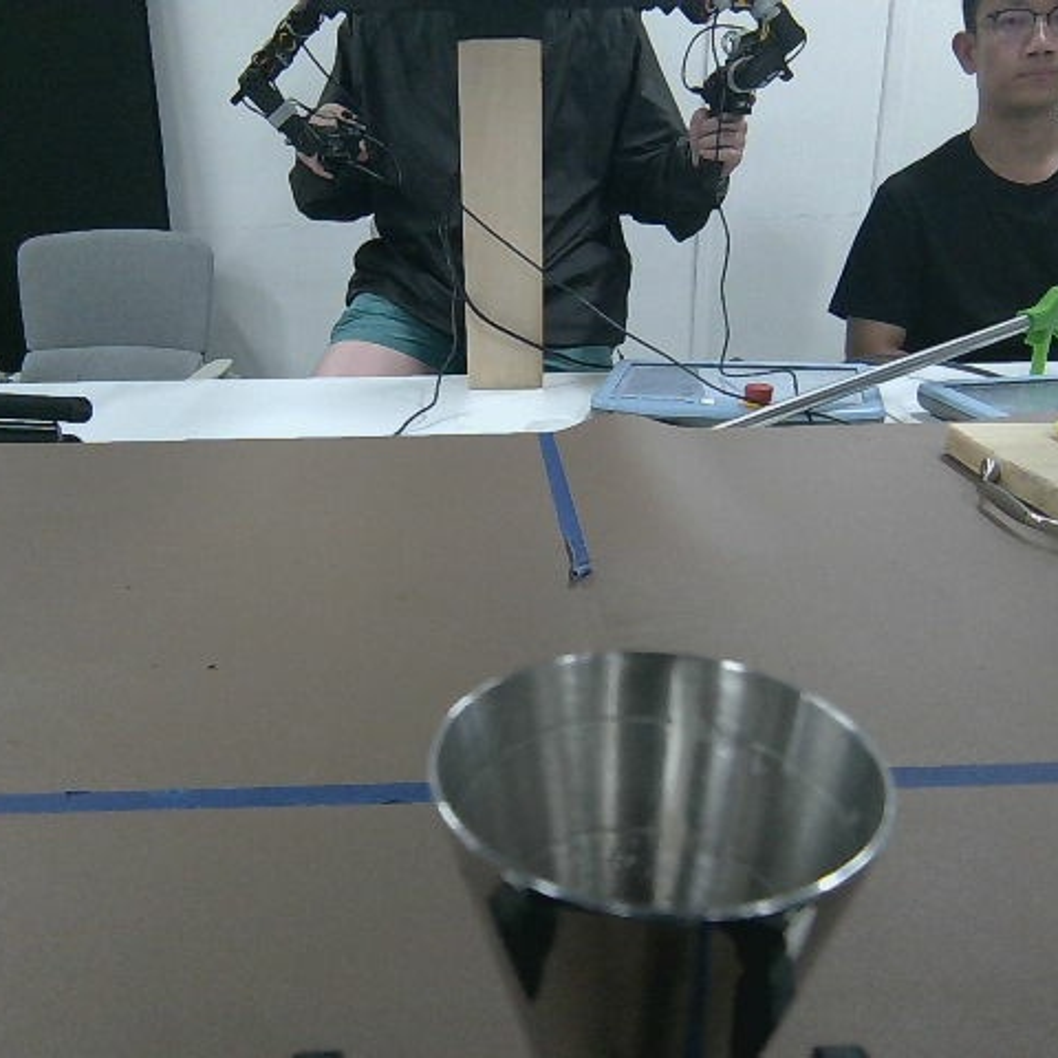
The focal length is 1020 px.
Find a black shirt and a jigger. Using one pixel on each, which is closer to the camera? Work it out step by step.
Black shirt: pixel (964, 247), depth ≈ 161.9 cm
Jigger: pixel (668, 821), depth ≈ 13.7 cm
Compare the depths: 13.7 < 161.9
Closer: jigger
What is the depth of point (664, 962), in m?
0.100
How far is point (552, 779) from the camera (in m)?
0.138
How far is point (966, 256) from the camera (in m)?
1.620
